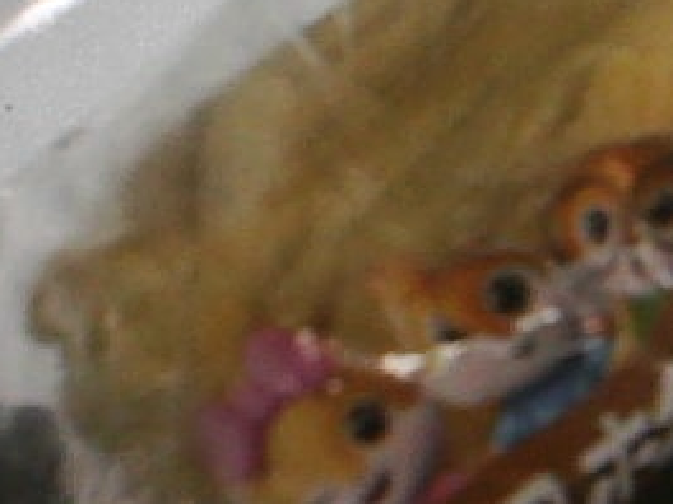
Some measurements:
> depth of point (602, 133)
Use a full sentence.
The range from the camera to point (602, 133) is 9.9 cm.
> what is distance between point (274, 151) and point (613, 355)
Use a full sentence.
Taking depth into account, point (274, 151) and point (613, 355) are 3.1 cm apart.
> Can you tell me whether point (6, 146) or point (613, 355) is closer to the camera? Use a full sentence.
Of point (6, 146) and point (613, 355), the shallower in depth is point (613, 355).
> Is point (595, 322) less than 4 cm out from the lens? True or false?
False
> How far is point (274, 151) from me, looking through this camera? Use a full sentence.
The distance between the lens and point (274, 151) is 9.9 cm.
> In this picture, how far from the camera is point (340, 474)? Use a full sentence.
The range from the camera to point (340, 474) is 9.1 cm.
